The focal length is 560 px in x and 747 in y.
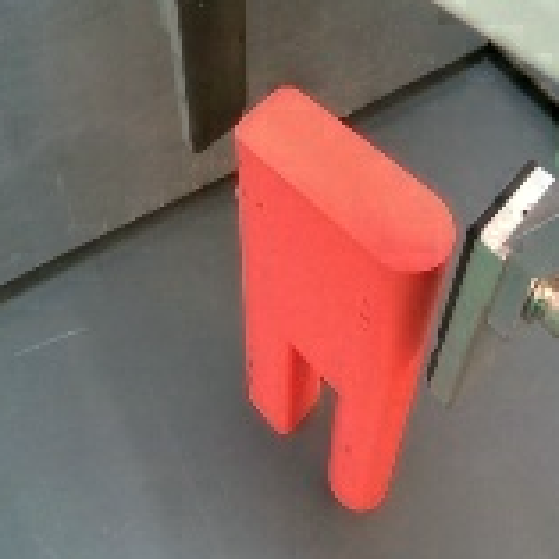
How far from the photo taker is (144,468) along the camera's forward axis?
0.213 meters

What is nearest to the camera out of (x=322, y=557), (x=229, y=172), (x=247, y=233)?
(x=247, y=233)

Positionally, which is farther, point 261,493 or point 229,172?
point 229,172

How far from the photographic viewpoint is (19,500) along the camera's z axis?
0.206 meters

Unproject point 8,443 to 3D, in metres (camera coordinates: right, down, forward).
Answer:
(-0.108, 0.049, 0.218)

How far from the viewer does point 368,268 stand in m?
0.136

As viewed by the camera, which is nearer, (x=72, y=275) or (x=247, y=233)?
(x=247, y=233)

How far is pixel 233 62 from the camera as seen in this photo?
6.12 inches

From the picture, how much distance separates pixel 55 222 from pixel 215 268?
0.243 feet

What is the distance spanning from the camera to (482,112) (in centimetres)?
32.5

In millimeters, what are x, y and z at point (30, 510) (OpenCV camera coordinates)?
(-93, 65, 204)

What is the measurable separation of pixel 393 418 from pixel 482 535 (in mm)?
64

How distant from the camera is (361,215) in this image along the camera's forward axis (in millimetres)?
137

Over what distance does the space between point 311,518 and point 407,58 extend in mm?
208

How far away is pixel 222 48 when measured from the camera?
5.97 inches

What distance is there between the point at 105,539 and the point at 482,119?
0.258 metres

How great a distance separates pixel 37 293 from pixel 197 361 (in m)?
0.081

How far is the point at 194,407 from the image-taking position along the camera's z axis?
0.227 metres

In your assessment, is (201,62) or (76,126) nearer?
(201,62)

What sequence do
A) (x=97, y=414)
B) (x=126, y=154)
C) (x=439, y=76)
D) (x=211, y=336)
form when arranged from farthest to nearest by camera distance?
(x=439, y=76) → (x=126, y=154) → (x=211, y=336) → (x=97, y=414)

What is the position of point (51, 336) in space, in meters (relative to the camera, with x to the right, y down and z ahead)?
(-0.100, 0.019, 0.244)

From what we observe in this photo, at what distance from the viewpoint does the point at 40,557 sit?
0.195 meters

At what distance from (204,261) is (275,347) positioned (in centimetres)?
8.7
